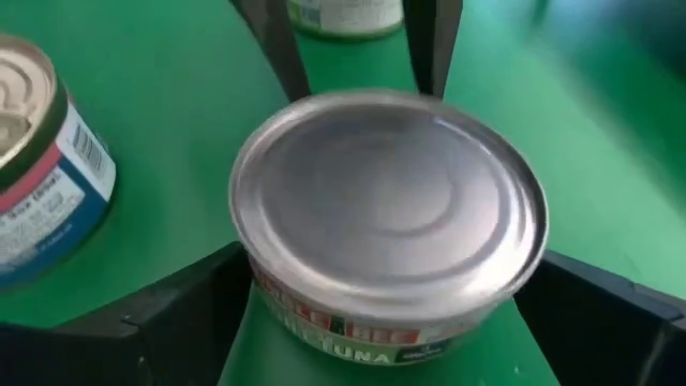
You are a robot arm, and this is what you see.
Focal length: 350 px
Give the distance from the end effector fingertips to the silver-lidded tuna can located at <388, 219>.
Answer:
about 26 mm
